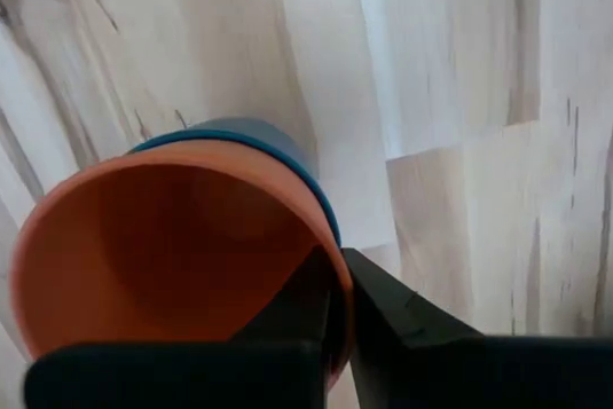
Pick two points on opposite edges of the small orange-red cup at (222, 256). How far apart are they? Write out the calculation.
Actual span ~ 7.8 cm
Endpoints: (19, 239), (346, 267)
Span in pixels = sqrt((346 - 19)**2 + (267 - 239)**2) = 328 px
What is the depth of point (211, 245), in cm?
16.9
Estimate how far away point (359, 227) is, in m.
0.236
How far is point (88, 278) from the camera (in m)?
0.115
